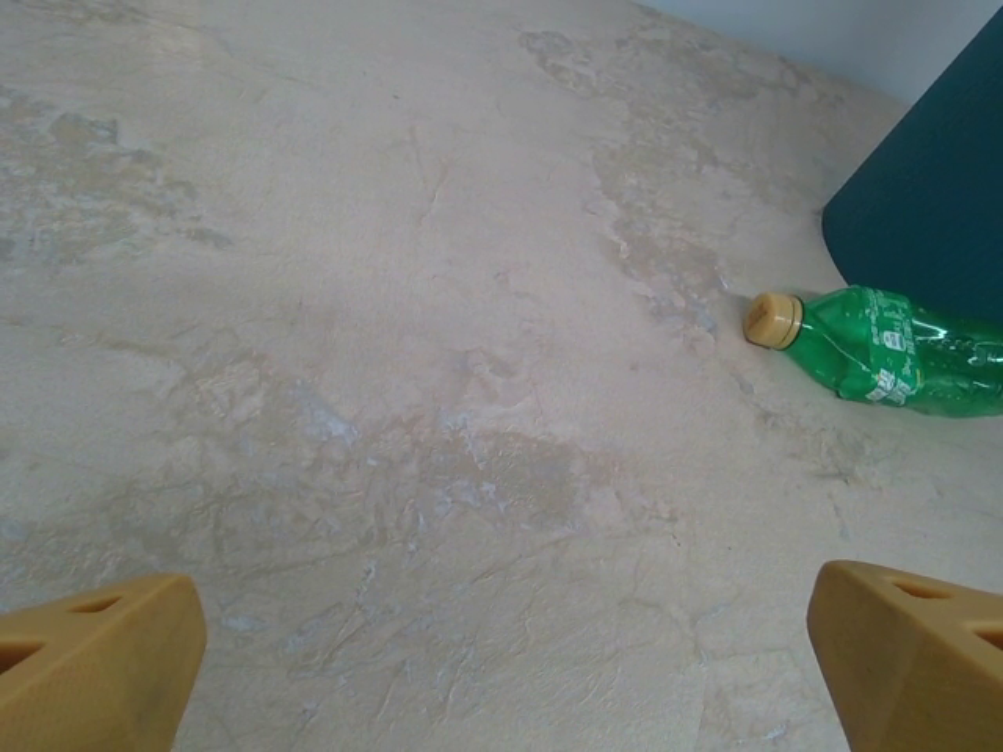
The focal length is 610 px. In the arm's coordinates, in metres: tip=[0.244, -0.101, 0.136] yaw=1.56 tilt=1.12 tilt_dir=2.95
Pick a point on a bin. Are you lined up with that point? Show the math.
Bin: pixel (941, 188)
Going straight down, the gripper lands at: (358, 705)
Offset right in the picture ≈ 0.300 m
Offset up in the picture ≈ 0.283 m
Picture right, in the arm's axes = (cos(yaw), sin(yaw)) = (cos(1.56), sin(1.56)) = (0.011, 1.000)
Picture up, in the arm's axes = (-sin(yaw), cos(yaw)) = (-1.000, 0.011)
Move = offset right * picture right + offset up * picture up = 0.300 * (0.011, 1.000) + 0.283 * (-1.000, 0.011) = (-0.280, 0.303) m
Target = tip + move = (0.244, -0.101) + (-0.280, 0.303) = (-0.036, 0.202) m
Length of the move = sqrt((-0.280)^2 + 0.303^2) = 0.413 m
Lined up (within 0.02 m)? 0.413 >= 0.02, so no
